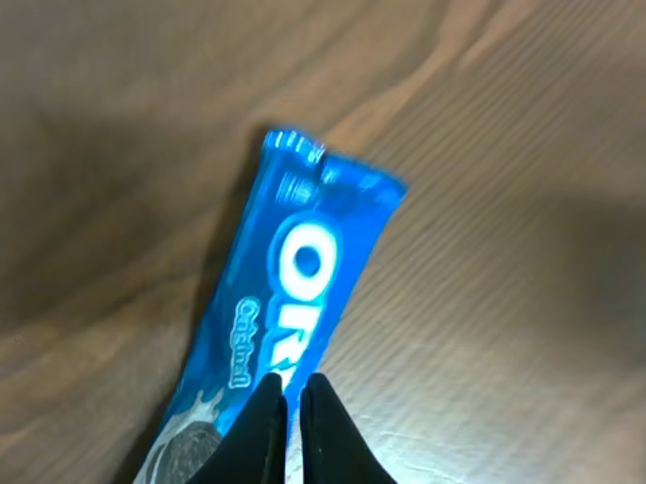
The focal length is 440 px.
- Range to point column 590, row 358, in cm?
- 21.5 centimeters
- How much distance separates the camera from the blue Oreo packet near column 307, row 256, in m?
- 0.162 meters
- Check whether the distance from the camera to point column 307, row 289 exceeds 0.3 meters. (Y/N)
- N
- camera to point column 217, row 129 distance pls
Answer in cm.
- 19.7 centimeters
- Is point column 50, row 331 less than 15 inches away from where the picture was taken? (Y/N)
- Y
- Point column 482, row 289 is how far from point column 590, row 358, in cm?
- 6.1 centimeters
